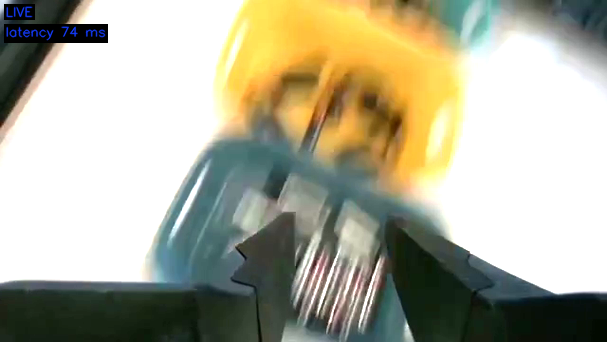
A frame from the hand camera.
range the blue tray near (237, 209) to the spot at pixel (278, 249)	12.9 centimetres
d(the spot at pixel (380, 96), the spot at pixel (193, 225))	16.6 centimetres
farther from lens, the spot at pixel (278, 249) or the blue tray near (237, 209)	the blue tray near (237, 209)
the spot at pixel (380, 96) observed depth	24.1 centimetres
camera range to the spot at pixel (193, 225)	17.2 centimetres
